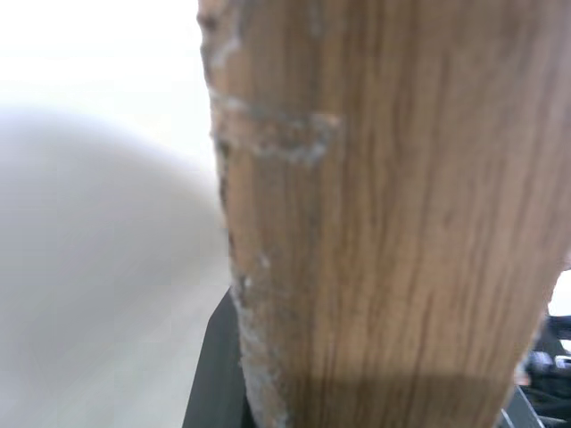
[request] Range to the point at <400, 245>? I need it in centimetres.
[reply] 5.1 centimetres, roughly.
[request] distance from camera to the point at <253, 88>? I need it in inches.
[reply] The depth is 1.8 inches.
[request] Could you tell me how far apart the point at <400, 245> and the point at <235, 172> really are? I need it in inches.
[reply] The distance is about 1.0 inches.
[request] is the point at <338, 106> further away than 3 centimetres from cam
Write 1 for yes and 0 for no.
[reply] 1
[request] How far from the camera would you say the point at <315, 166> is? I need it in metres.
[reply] 0.048 metres from the camera.
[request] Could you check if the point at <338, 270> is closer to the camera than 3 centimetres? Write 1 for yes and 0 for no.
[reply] 0
